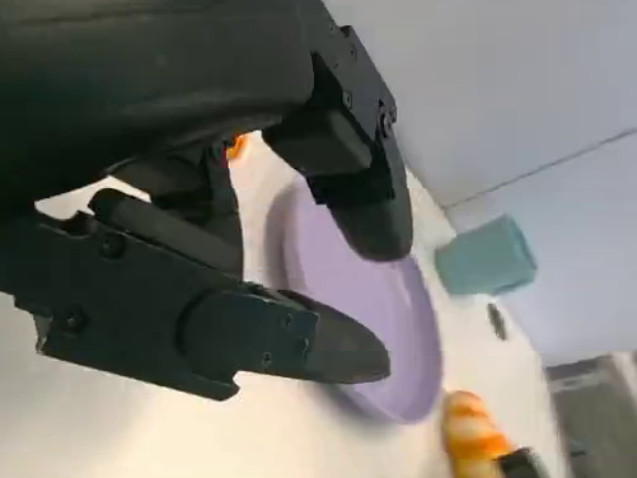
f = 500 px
Estimate the distance that separates the plate seen at (397, 307) and the spot at (478, 301).
(1) 28.0 cm
(2) 16.0 cm
(3) 5.2 cm
(4) 9.1 cm
Answer: (1) 28.0 cm
Checking: how far is the spot at (570, 295) from my camera right now?
(1) 73.3 cm
(2) 34.0 cm
Answer: (1) 73.3 cm
Which has the larger distance to the camera, the spot at (432, 463) or the spot at (187, 421)?
(1) the spot at (187, 421)
(2) the spot at (432, 463)
Answer: (2) the spot at (432, 463)
